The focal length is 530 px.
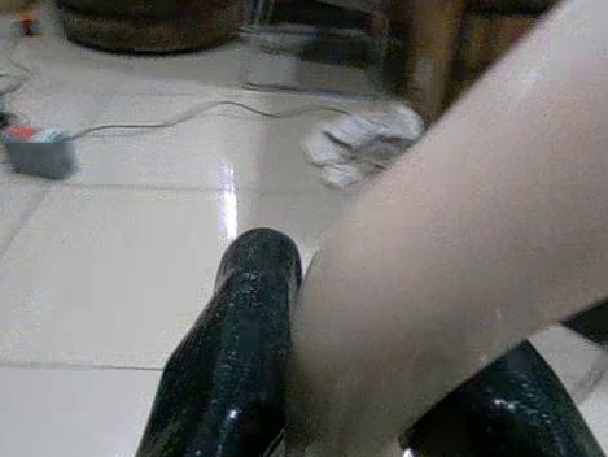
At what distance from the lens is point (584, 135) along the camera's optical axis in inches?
2.46

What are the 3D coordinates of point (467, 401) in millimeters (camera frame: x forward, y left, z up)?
(60, -19, -20)

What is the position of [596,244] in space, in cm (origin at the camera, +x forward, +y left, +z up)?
(6.7, -3.7, -0.2)

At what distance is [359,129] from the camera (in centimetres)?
129.9

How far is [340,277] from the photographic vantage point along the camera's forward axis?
0.060 m

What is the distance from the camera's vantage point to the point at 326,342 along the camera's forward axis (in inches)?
2.41

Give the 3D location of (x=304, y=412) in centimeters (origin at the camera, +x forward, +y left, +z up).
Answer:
(6.6, 0.0, -2.3)

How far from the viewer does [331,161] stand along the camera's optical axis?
1.317m

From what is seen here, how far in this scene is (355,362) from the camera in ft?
0.196

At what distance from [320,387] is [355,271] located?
1.5cm

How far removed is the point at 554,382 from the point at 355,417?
0.025 m

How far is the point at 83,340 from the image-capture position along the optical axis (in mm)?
901

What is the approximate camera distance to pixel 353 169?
129.3 centimetres

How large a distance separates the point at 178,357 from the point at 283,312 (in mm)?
14

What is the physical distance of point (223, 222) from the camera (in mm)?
1143

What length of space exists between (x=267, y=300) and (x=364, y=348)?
1.5 cm
